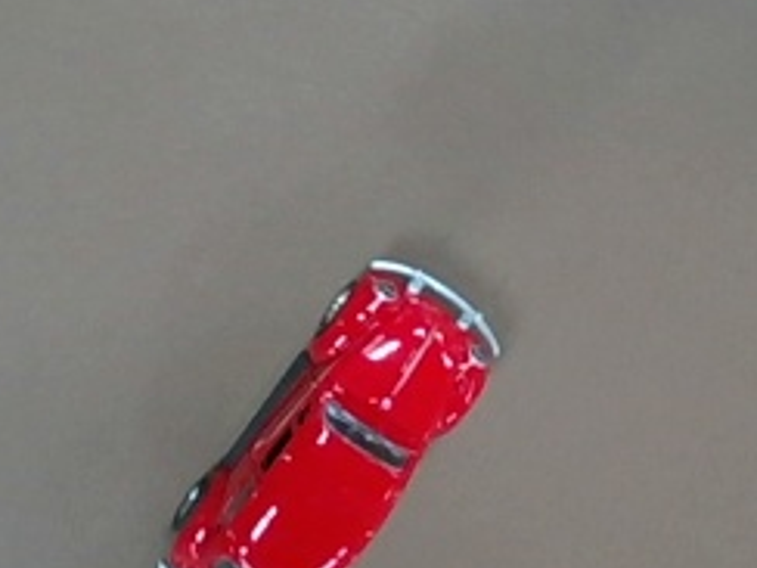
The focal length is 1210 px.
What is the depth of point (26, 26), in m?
0.309
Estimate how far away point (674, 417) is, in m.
0.353
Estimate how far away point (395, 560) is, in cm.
35.5
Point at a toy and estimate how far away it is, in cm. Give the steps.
Location: (274, 526)
Endpoints: (260, 409), (392, 507)
Span in the image = √((392 - 260)² + (507 - 409)²) = 164 px
Physical span ≈ 4.6 cm
Distance = focal length × physical span / span in the image = 1210 × 4.6 / 164 = 33.9 cm
